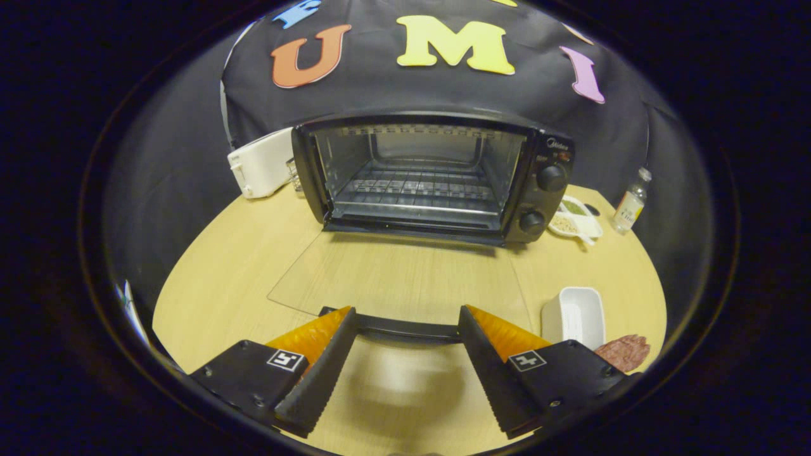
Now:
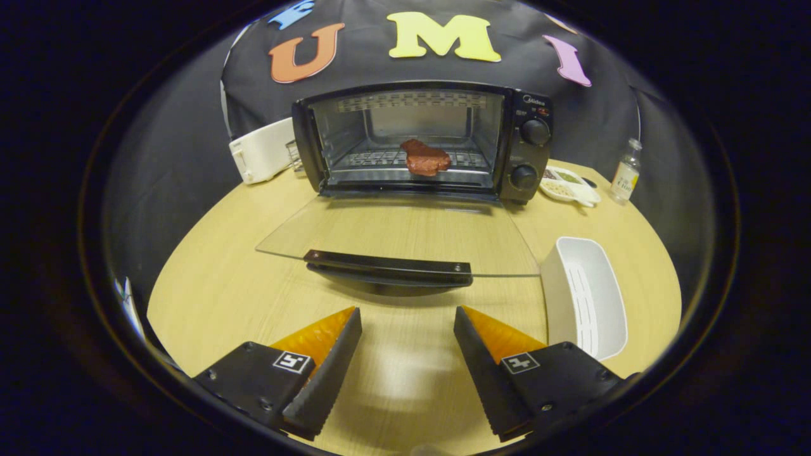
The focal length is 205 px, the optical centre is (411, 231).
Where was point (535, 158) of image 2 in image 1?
[546, 203]
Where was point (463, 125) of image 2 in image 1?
[472, 149]
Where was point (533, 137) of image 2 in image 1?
[549, 186]
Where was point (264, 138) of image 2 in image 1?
[264, 151]
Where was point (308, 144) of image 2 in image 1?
[311, 176]
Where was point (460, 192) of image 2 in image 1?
[466, 235]
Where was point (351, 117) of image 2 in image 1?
[355, 140]
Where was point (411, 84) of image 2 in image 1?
[425, 118]
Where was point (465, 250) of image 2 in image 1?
[467, 296]
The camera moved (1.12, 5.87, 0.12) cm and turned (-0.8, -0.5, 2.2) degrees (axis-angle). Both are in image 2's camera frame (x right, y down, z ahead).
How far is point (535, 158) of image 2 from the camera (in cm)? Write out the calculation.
Match in image 1: (546, 203)
Lens distortion: too large to triangulate
Depth by eye ≈ 20.9 cm
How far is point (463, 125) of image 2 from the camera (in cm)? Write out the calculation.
Match in image 1: (472, 149)
Lens distortion: too large to triangulate
Depth by eye ≈ 38.4 cm
